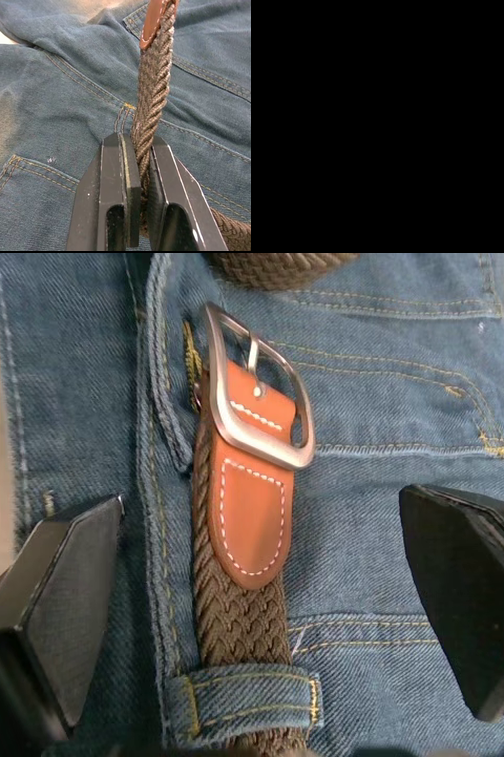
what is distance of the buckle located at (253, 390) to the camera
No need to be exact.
0.11 metres
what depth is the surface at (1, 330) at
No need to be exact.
0.10 metres
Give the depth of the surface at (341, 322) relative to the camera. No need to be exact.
0.17 metres
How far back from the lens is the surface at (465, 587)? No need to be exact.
0.08 metres
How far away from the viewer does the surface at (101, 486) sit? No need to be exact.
0.10 metres
